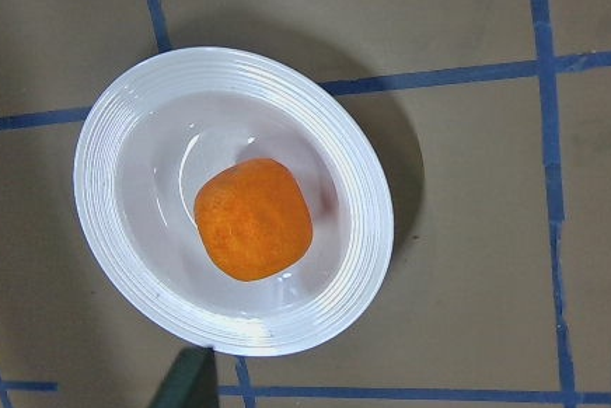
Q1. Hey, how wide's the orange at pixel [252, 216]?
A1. The span of the orange at pixel [252, 216] from edge to edge is 66mm.

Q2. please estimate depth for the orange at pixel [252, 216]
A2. Along the camera's viewing axis, the orange at pixel [252, 216] is 388mm out.

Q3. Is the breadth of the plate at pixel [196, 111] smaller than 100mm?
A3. no

